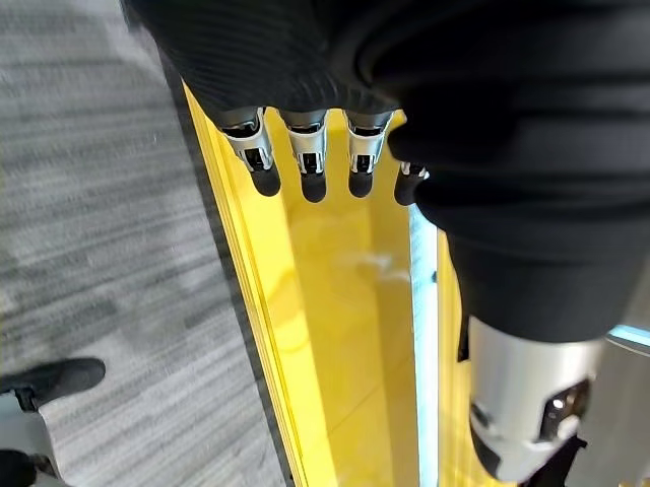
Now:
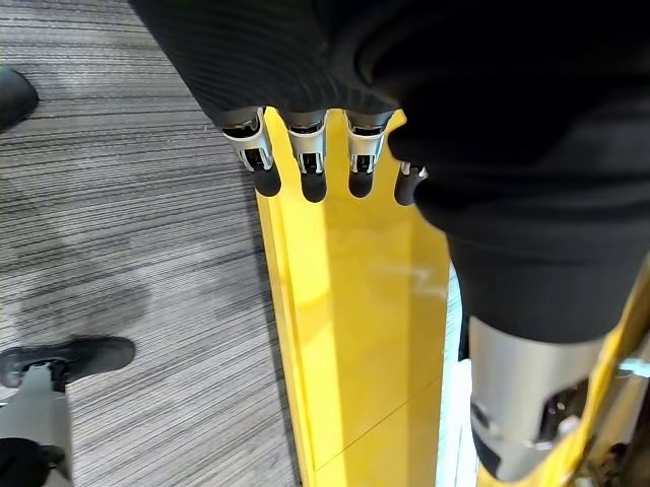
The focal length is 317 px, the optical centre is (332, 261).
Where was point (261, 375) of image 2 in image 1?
[239, 378]
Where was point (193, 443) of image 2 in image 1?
[177, 455]
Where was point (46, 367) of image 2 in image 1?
[12, 395]
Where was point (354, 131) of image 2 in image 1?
on the gripper
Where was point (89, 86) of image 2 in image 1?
[28, 105]
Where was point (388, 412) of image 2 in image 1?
[365, 394]
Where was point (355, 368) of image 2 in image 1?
[330, 356]
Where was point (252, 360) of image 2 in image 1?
[228, 364]
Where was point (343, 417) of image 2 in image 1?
[323, 404]
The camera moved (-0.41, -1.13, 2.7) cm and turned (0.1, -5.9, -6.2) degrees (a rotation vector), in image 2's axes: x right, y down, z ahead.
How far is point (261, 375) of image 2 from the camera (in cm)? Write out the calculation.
In image 1: (239, 378)
Lens distortion: small
Corrected for the turn = (239, 378) rotated by (-0.1, 5.9, 6.2) degrees = (262, 367)
Parallax in y = 367 - 375 = -8 px, too small to triangulate
Depth ≈ 72.8 cm
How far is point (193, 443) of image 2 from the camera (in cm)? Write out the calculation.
In image 1: (177, 455)
Lens distortion: small
Corrected for the turn = (177, 455) rotated by (-0.1, 5.9, 6.2) degrees = (197, 431)
Parallax in y = 431 - 443 = -12 px
Pixels from centre = 431 - 261 = 170 px
Depth = (focal length × move down - pixels from centre × move ahead) / parallax = (317 × (-1.13) - 170 × 2.7) / (-12) = (-358.21 - 459) / (-12) = -817.21 / (-12) = 68.1 cm
